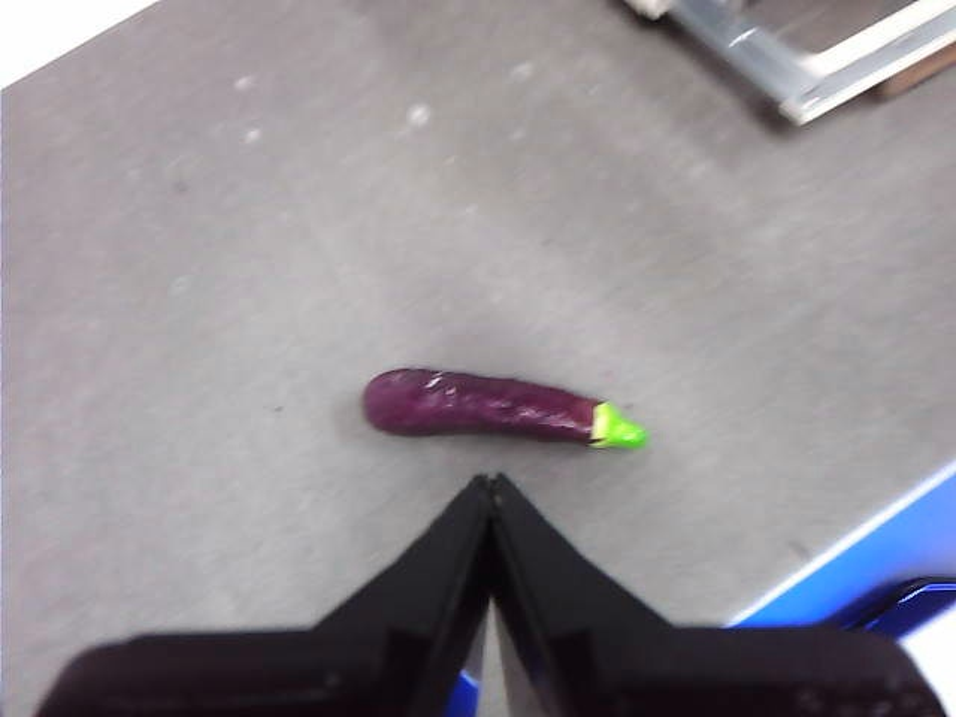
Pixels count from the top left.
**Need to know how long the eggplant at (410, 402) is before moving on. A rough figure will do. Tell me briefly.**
It comes to about 0.15 m.

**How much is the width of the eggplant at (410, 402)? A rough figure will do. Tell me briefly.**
Roughly 0.03 m.

